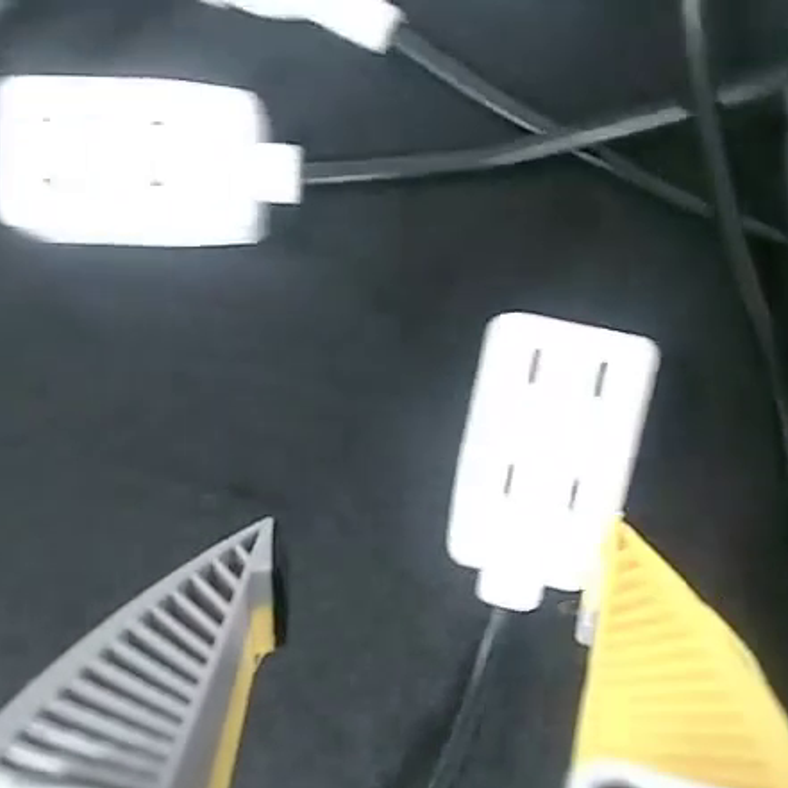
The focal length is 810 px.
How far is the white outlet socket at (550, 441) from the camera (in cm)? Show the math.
Actual span ≈ 5.7 cm
Endpoints: (514, 610), (576, 324)
Apparent span = √((576 - 514)² + (610 - 324)²) = 293 px
Distance = focal length · actual span / apparent span = 810 · 5.7 / 293 = 15.8 cm
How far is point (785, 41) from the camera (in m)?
0.16
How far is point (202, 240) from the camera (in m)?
0.17
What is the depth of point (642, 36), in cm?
16.1
